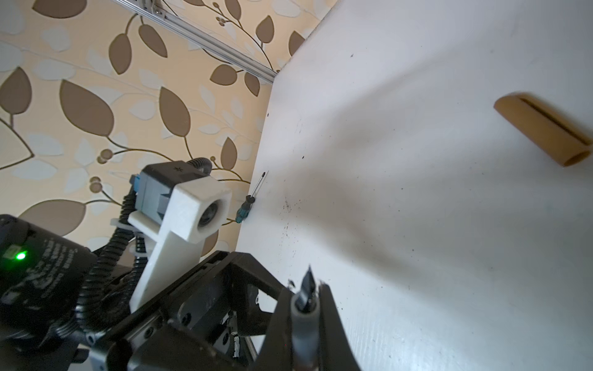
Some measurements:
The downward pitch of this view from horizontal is 27°.
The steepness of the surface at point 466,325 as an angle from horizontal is 0°.
